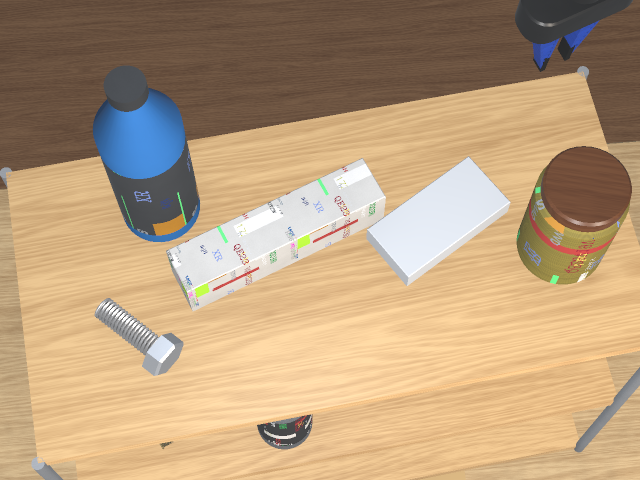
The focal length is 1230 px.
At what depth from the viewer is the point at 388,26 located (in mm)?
2277

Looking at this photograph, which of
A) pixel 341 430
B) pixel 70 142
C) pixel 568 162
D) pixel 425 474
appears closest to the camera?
pixel 568 162

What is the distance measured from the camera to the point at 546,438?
135.3 centimetres

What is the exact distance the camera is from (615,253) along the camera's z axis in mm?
1033

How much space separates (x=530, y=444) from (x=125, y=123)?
0.676 metres

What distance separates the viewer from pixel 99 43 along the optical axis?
2.264m

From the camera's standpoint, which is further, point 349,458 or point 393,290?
point 349,458

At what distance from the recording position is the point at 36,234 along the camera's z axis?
3.414ft

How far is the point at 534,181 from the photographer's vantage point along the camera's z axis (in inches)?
41.70

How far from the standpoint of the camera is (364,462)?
134.3 centimetres

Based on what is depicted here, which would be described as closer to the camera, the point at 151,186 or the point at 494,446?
the point at 151,186

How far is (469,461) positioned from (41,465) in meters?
0.542

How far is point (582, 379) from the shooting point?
3.888ft

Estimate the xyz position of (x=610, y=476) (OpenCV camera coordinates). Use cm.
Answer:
(32.0, 26.0, 134.9)

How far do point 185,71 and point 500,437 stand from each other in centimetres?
112.4

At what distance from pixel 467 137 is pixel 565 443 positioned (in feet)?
1.446

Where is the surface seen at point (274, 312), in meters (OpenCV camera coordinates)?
(-0.038, 0.060, 1.014)
